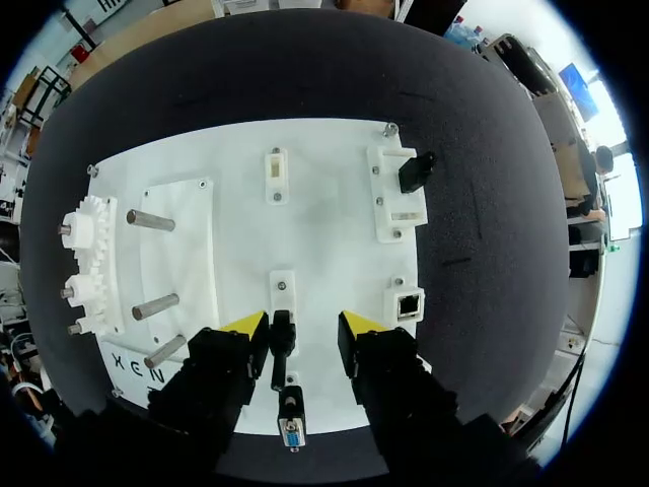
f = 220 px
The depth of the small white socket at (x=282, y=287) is 13.0 centimeters.
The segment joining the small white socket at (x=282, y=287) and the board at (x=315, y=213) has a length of 5.1 centimeters.
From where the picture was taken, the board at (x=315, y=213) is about 13.7 centimeters away.
